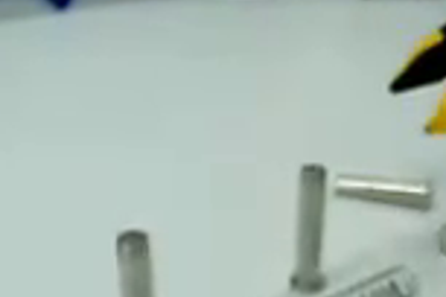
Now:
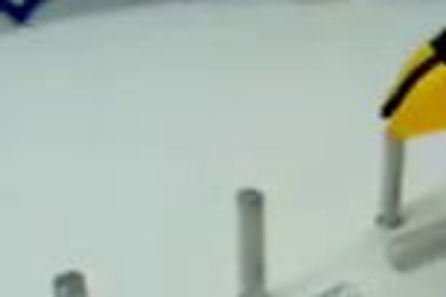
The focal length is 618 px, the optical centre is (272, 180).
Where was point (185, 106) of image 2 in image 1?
[232, 91]
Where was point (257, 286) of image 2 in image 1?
[313, 264]
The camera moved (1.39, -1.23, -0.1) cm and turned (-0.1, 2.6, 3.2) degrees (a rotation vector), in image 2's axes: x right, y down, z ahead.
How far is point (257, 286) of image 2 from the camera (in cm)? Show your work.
In image 1: (313, 264)
Lens distortion: small
With the camera's turn undone = (313, 264) rotated by (0.1, -2.6, -3.2) degrees = (289, 261)
Parallax in x = 289 - 257 = 32 px
Pixels from centre = 289 - 272 = 17 px
Depth = (focal length · move right - pixels from centre · move ahead) / parallax = (618 · 1.39 - 17 · (-0.1)) / 32 = (859.02 - (-1.7)) / 32 = 860.72 / 32 = 26.9 cm
